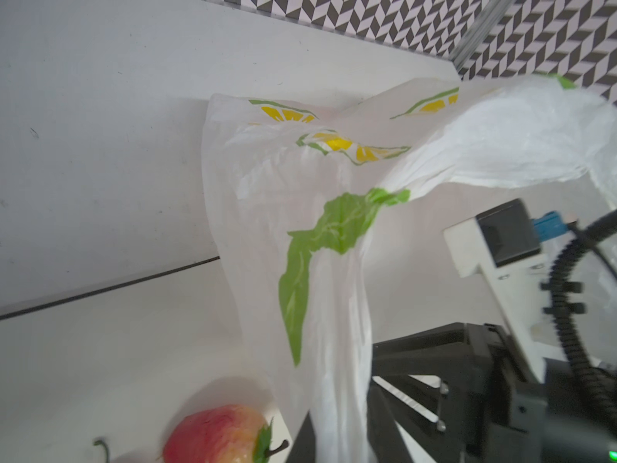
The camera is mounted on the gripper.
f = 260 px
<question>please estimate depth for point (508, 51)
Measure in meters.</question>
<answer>Depth: 0.567 meters.</answer>
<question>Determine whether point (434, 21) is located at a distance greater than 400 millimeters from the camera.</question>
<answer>Yes</answer>
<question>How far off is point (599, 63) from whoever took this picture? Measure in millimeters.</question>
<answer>I'd estimate 434 millimeters.</answer>
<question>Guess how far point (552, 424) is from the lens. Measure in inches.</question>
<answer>4.1 inches from the camera.</answer>
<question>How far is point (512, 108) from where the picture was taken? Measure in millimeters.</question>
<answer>Close to 118 millimeters.</answer>
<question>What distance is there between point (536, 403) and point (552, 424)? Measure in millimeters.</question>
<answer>Around 17 millimeters, point to point.</answer>
